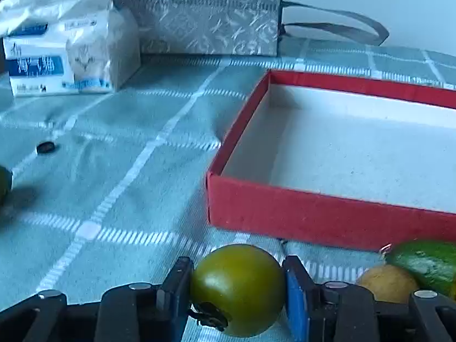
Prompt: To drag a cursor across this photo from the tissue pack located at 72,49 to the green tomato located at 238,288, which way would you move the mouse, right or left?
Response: right

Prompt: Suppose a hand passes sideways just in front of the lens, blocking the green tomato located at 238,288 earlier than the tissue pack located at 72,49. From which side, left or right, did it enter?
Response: right

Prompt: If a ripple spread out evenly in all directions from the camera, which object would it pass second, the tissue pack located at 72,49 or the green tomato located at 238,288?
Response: the tissue pack

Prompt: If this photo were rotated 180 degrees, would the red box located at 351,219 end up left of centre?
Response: yes

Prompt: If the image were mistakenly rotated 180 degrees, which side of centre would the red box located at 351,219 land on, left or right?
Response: left

